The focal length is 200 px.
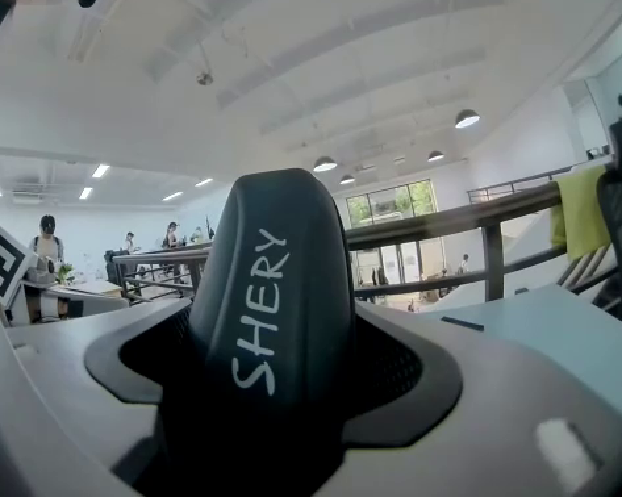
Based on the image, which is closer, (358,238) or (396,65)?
(358,238)

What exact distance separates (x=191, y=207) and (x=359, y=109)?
16.141 feet

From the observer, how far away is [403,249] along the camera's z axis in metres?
6.153

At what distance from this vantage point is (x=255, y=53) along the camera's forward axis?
185.9 cm

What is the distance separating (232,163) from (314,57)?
8.057ft

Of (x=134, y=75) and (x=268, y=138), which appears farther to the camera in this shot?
(x=268, y=138)

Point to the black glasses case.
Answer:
[276,310]

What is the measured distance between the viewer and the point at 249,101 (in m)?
2.891

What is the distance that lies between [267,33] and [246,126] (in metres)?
2.199

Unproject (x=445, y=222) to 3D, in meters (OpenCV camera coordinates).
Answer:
(0.435, -0.065, 0.603)

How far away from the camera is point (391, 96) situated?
3.385m

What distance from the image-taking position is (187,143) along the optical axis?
7.841ft

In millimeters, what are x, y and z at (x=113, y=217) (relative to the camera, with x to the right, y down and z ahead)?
(-5001, -535, 3522)

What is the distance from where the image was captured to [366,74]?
2777 millimetres

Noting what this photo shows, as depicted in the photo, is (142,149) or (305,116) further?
(305,116)

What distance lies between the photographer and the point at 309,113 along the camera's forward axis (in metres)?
3.557

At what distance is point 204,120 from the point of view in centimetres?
257.4

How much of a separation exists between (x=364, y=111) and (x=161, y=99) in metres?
4.102
